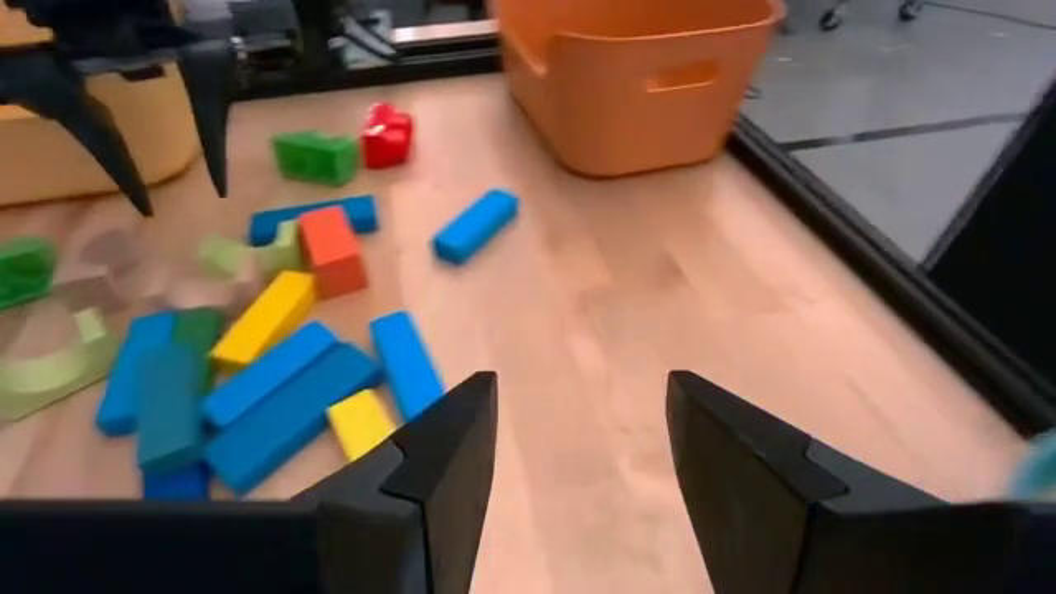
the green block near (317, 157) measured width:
38 mm
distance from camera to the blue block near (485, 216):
388 mm
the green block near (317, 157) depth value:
435 mm
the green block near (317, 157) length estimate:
69 mm
